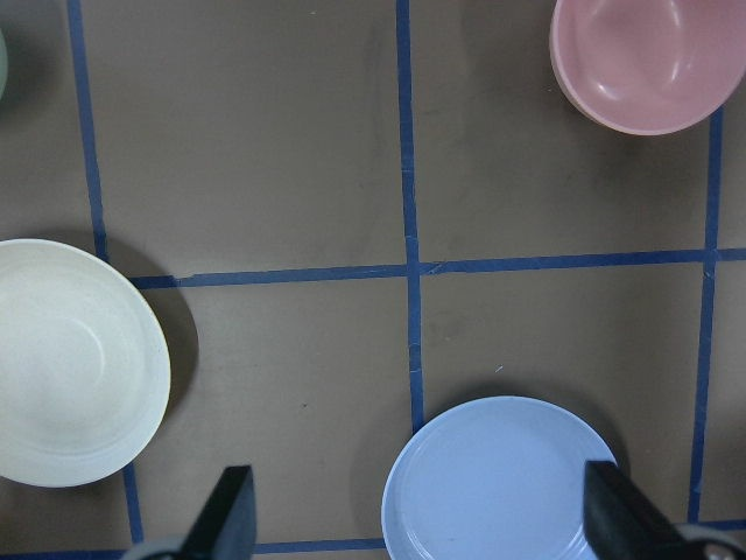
> Distance of the blue plate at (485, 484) from the lens?
46.1 cm from the camera.
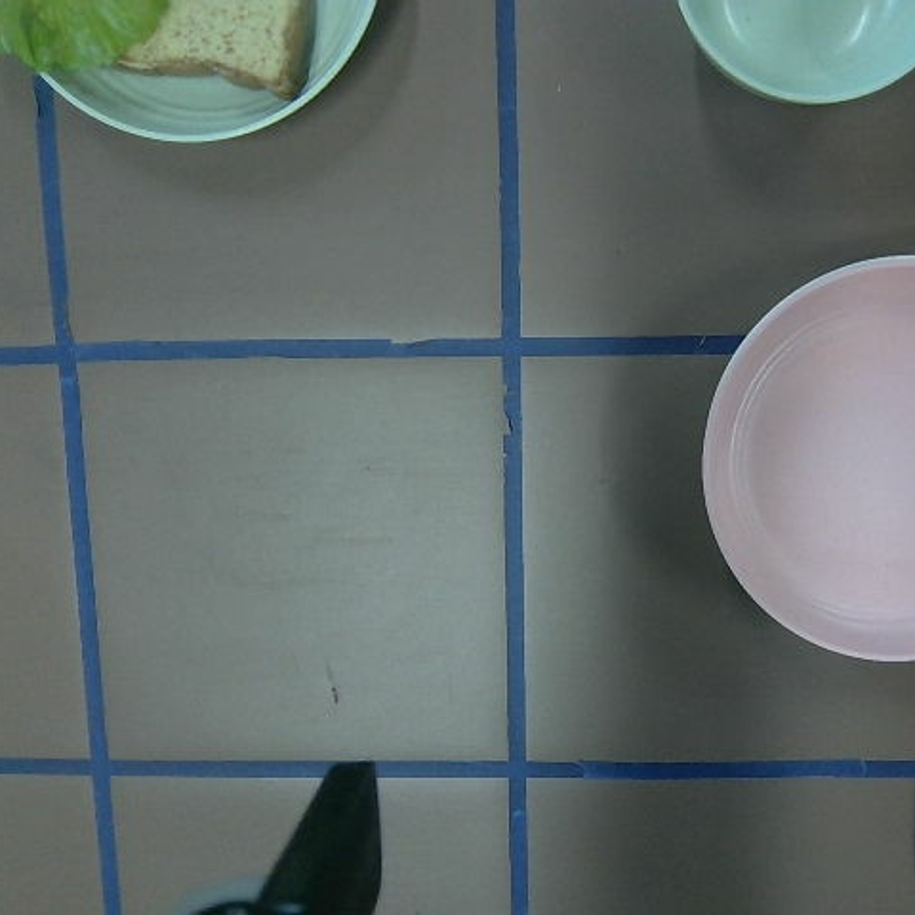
> Distance of the pink plate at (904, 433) from the lens?
47.0 cm from the camera.
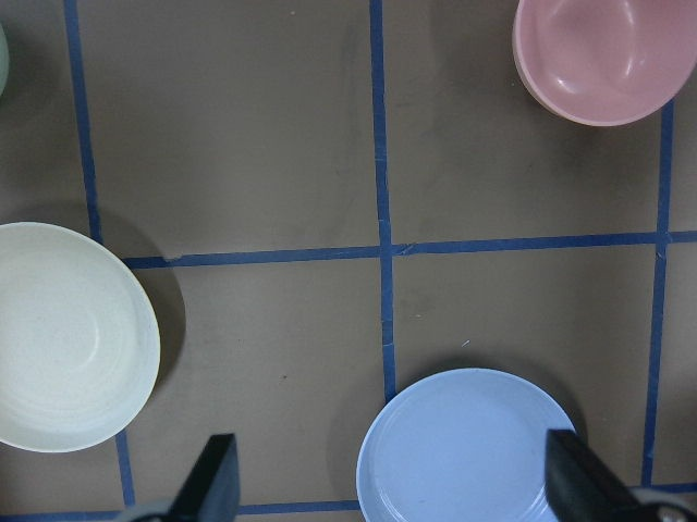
> Distance of the pink plate at (603, 62) from the lens?
40.4 cm from the camera.
